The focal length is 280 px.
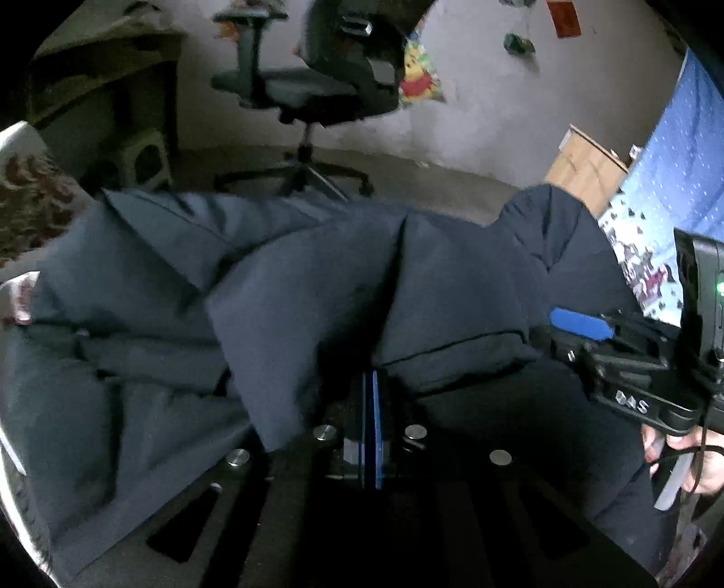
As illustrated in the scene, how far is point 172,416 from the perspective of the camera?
10.1 centimetres

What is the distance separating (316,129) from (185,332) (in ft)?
5.01

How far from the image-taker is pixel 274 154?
3.993 feet

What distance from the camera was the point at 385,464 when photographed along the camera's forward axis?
7.2 cm

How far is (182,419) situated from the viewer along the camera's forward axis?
10.2 cm

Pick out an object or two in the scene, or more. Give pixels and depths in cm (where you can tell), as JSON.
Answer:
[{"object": "dark navy padded jacket", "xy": [317, 294], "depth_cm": 11.2}, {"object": "wooden board", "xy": [588, 170]}]

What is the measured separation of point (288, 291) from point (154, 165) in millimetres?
1191

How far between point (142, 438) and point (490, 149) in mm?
2163

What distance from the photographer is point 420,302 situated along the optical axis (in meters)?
0.13

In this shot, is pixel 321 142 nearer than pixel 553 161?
Yes

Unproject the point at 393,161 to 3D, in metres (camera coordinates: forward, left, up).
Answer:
(1.476, -0.179, 0.847)

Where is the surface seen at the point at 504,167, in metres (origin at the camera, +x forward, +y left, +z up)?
(1.740, -1.081, 1.061)

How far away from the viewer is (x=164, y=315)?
111 millimetres

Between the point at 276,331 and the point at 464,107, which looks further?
the point at 464,107

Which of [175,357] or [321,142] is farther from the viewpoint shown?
[321,142]

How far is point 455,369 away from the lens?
128 mm

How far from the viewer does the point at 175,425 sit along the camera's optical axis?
3.91 inches

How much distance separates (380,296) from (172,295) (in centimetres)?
10.3
